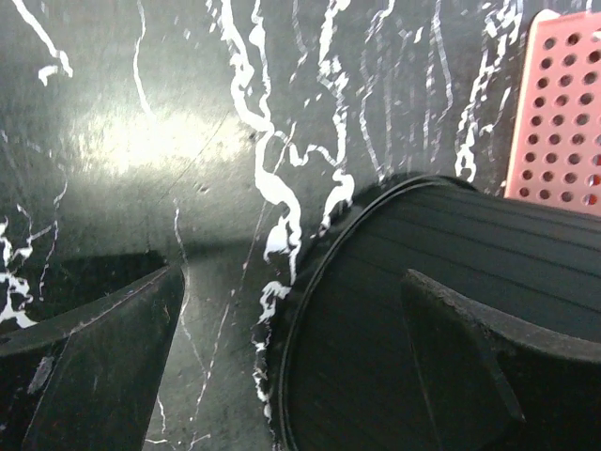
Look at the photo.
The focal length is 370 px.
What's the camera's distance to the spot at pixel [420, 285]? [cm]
12.4 cm, roughly.
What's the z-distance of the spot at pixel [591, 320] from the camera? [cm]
I'd estimate 13.1 cm.
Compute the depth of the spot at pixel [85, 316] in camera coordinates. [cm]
Estimated at 9.0 cm.
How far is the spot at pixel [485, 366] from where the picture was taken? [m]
Depth: 0.081 m.
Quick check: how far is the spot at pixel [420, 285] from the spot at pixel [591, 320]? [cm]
roughly 6.6 cm
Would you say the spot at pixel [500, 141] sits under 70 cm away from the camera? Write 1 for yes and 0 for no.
1
